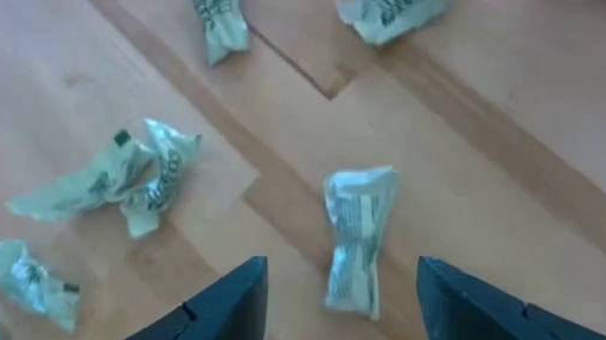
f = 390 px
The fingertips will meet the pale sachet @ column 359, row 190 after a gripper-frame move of 0 inches to the right, 0 inches up and 2 inches forward.
